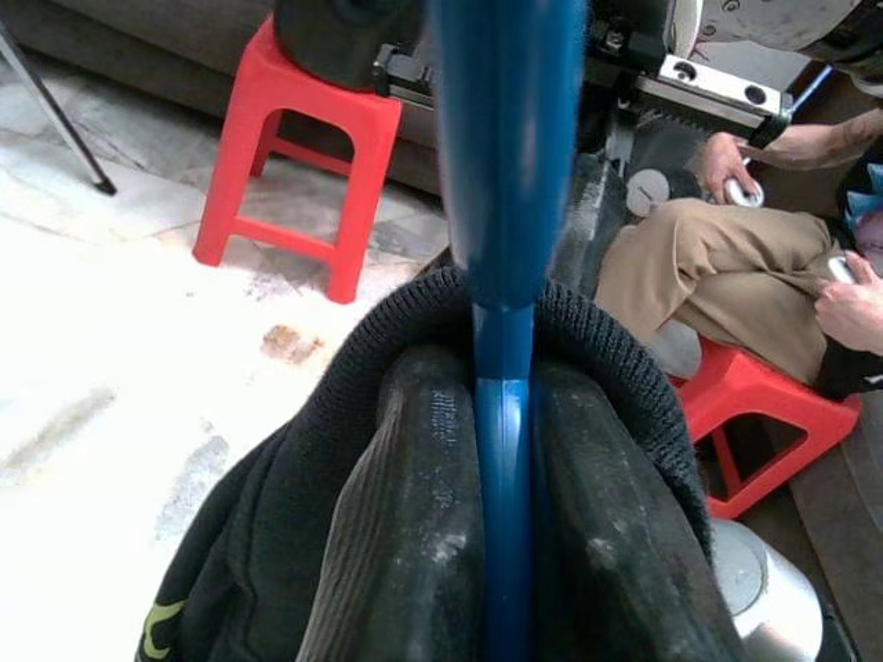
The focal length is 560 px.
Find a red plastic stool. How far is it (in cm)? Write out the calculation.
Position in the image: (271, 86)
Edges: (221, 139), (383, 180)
Size in the image = √((383 − 221)² + (180 − 139)²) = 167 px
True size ≈ 29.8 cm
Distance = focal length × true size ÷ size in the image = 560 × 29.8 ÷ 167 = 99.9 cm
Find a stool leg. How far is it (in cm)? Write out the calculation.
Position in the image: (243, 123)
Edges: (212, 173), (245, 182)
Size in the image = √((245 − 212)² + (182 − 173)²) = 34 px
True size ≈ 6.2 cm
Distance = focal length × true size ÷ size in the image = 560 × 6.2 ÷ 34 = 102.1 cm
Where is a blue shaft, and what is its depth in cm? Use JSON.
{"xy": [511, 54], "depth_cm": 5.5}
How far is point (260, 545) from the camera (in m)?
0.12
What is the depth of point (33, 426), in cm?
81.1
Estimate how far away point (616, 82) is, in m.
0.15
